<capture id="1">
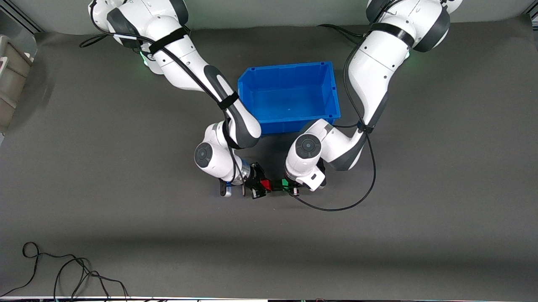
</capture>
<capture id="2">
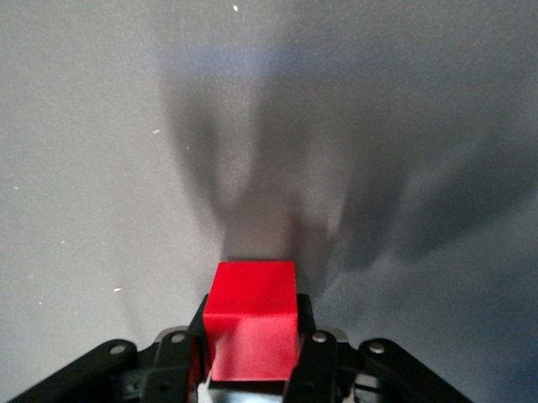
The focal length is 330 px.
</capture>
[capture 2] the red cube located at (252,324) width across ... 3.5cm
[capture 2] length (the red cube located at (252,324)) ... 4.9cm
